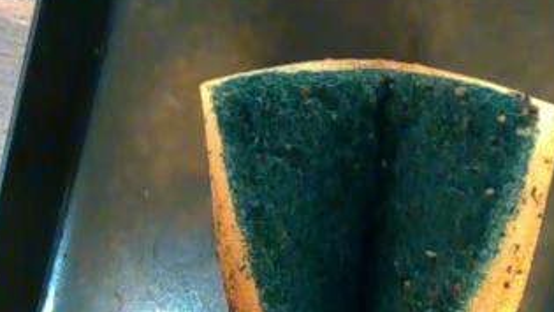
[request] Quick one: depth of the point at (278, 198) in cm?
[reply] 7.9 cm
[request] Which of the point at (484, 39) and the point at (284, 224) is at the front, depth-wise?
[reply] the point at (284, 224)
[request] From the camera, how far is the point at (412, 53) in cm?
[reply] 18.8 cm
